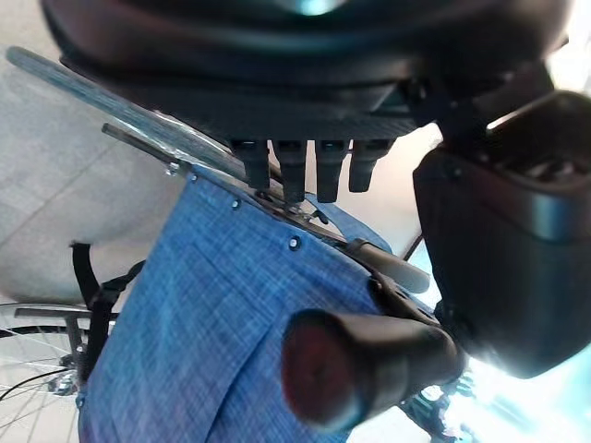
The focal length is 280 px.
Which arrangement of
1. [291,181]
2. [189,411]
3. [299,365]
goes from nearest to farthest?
[299,365] < [291,181] < [189,411]

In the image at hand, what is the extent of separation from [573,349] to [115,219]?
865 millimetres

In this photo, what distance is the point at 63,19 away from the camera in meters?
0.04

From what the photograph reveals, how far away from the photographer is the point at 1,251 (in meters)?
0.58

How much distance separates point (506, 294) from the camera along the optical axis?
66 millimetres

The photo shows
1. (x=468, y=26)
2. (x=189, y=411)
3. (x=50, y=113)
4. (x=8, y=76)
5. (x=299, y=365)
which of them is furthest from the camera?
(x=50, y=113)

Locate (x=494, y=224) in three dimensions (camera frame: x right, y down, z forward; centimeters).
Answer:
(3.9, -0.2, 6.0)

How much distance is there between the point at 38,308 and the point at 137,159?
16.32 inches

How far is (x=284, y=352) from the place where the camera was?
73 mm

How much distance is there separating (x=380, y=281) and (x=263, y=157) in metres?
0.12

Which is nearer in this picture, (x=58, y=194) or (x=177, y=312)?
(x=177, y=312)

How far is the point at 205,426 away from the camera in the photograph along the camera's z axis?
0.26 metres

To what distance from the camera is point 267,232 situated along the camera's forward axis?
0.32 meters

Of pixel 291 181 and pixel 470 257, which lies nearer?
pixel 470 257

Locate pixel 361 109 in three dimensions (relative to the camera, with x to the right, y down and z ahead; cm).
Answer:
(1.1, -2.7, 6.1)

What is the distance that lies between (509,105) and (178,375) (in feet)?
1.17

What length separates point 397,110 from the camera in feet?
0.20

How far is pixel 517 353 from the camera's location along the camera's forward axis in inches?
2.81

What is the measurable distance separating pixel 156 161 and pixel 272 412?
71.0cm

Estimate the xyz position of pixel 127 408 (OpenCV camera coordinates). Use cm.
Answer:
(-22.6, 22.0, 34.8)

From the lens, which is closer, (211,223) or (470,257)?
(470,257)

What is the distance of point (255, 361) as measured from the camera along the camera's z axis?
256 mm

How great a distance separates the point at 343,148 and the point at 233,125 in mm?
74
